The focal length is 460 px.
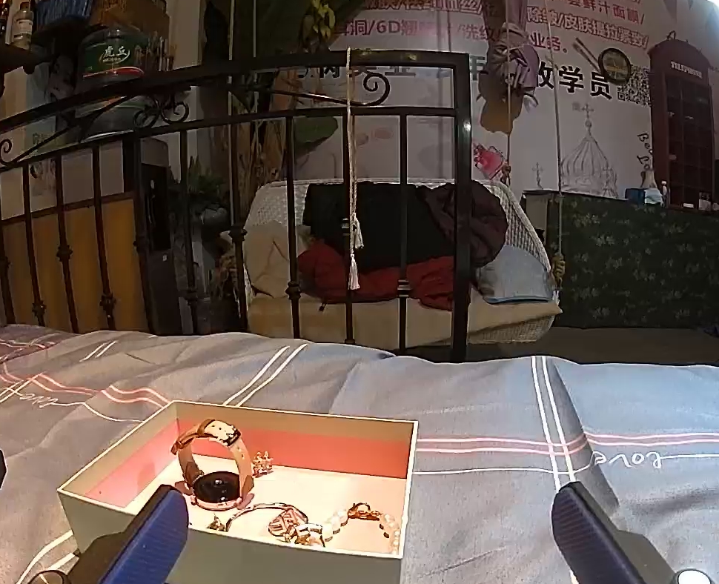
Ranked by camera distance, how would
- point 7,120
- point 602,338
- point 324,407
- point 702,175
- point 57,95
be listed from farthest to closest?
point 702,175 → point 602,338 → point 57,95 → point 7,120 → point 324,407

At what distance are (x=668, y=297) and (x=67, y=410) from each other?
2768 millimetres

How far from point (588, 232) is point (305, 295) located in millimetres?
1581

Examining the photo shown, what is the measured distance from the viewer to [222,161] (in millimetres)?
2268

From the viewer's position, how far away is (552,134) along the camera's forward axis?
2492 mm

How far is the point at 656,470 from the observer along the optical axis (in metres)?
0.272

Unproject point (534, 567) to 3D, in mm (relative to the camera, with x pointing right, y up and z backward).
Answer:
(98, -149, -205)

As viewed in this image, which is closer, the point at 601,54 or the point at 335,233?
the point at 335,233

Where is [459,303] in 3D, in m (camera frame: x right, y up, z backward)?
(0.207, -0.021, -0.932)

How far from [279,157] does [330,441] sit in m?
1.929

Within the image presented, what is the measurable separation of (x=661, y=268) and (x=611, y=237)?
15.30 inches

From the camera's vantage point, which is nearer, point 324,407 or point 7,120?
point 324,407

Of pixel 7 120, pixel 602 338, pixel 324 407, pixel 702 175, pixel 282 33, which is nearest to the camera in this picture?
pixel 324 407

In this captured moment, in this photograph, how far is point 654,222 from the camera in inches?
85.44

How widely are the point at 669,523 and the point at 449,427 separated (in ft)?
0.687

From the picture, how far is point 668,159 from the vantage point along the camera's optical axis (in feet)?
7.808

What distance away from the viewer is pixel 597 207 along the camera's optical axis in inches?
86.00

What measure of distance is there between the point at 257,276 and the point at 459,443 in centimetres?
131.5

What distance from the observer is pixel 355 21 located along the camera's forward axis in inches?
94.18

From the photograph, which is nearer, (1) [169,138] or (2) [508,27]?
(1) [169,138]

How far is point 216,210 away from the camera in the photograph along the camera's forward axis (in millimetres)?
2223

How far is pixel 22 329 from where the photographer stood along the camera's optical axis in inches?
28.76

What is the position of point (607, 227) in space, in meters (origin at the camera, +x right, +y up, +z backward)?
(1.322, 0.387, -2.190)
